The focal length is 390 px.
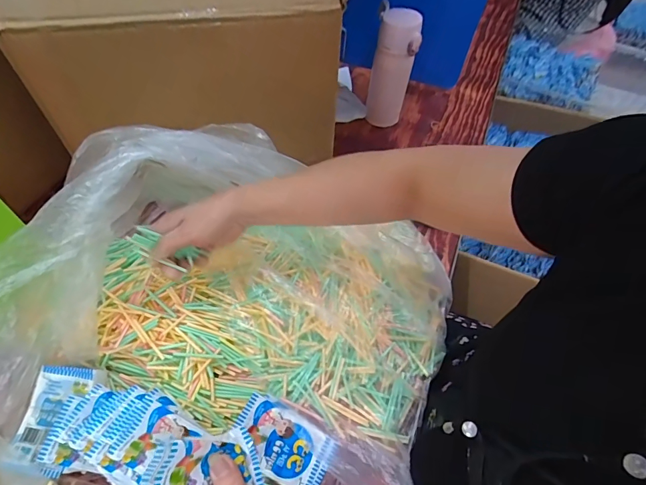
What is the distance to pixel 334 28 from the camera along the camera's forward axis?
18.72 inches

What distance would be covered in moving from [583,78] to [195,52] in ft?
3.583

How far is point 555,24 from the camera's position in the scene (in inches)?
46.21

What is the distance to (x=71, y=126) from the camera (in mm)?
500

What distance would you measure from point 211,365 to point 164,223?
0.175 metres

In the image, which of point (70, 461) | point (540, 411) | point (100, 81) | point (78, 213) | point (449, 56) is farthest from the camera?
point (449, 56)

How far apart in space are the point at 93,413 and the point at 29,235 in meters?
0.204

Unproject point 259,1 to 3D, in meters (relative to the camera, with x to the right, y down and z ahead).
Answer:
(-0.072, -0.270, 0.440)

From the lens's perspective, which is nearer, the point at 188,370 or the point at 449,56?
the point at 188,370

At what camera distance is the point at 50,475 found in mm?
384

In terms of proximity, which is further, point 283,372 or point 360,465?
point 283,372

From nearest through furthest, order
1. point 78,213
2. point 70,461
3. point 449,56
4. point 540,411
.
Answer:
point 540,411
point 78,213
point 70,461
point 449,56

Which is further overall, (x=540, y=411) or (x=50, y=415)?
(x=50, y=415)

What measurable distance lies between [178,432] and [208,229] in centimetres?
21.8

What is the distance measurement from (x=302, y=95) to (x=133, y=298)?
1.150ft

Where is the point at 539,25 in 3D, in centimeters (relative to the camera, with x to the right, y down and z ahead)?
(64.1, -64.2, 118.0)

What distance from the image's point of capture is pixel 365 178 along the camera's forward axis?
38.4cm

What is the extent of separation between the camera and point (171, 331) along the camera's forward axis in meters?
0.467

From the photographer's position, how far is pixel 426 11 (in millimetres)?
808

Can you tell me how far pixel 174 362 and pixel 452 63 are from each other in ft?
3.298

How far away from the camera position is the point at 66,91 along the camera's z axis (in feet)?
1.536

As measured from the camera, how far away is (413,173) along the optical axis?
0.369m

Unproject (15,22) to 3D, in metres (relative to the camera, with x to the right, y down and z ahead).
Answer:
(-0.328, -0.234, 0.413)
